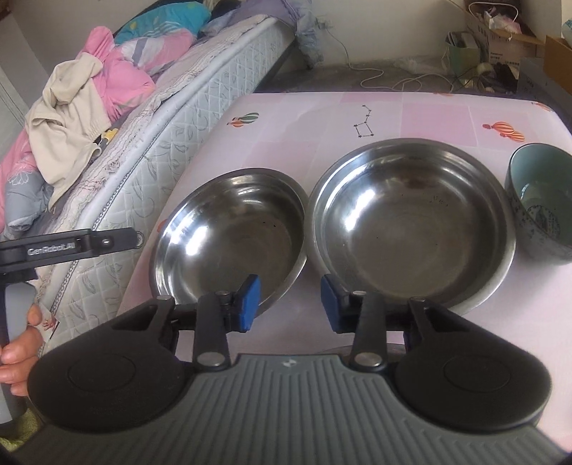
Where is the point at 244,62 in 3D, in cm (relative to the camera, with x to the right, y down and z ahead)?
(-17.8, -61.1, 91.4)

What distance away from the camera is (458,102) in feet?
1.018

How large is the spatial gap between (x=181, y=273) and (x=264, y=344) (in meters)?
0.109

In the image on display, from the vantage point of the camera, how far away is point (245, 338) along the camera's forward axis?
0.711 ft

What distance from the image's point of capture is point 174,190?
1.233 feet

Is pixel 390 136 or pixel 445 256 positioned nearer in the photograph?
pixel 445 256

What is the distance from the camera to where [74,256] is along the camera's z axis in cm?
14.2

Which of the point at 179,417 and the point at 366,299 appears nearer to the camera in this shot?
the point at 179,417

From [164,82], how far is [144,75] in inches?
4.23

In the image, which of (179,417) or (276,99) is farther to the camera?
(276,99)

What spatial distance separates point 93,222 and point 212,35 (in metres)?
1.046

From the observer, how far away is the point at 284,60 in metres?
1.214

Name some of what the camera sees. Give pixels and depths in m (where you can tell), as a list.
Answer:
- teal ceramic bowl (539, 204)
- pink table (286, 118): 0.400 m
- white cable (382, 73)

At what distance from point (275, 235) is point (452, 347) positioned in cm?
20.6

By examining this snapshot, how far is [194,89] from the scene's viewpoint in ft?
2.281

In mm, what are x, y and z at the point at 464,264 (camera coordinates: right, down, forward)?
(141, 38, 181)

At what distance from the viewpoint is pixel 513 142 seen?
0.774 ft

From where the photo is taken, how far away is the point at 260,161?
0.352 m
